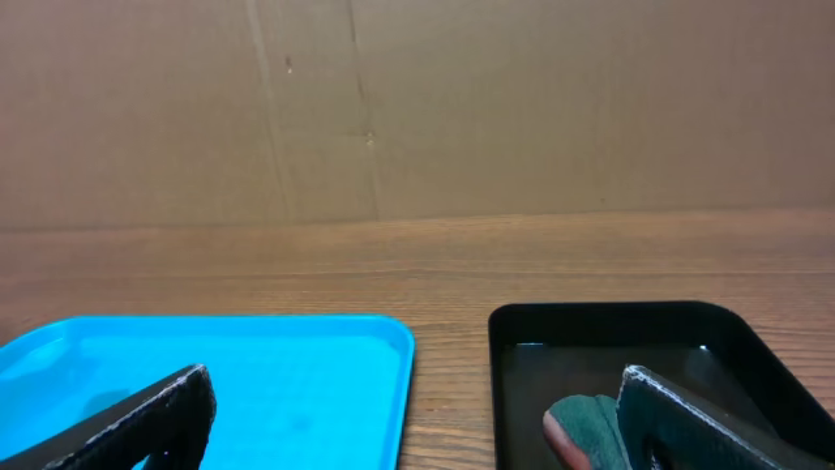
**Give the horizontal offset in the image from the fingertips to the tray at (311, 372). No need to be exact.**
Left by 9 centimeters.

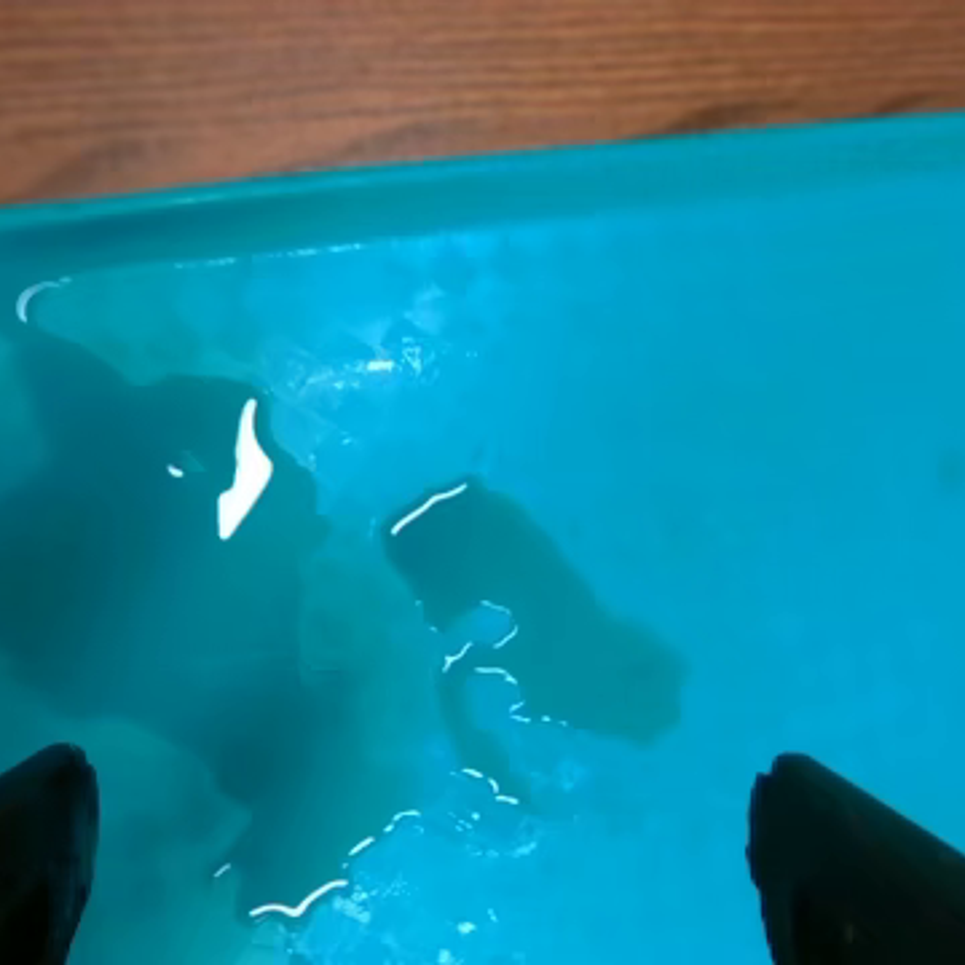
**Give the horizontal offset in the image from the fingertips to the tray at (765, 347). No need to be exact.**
Right by 11 centimeters.

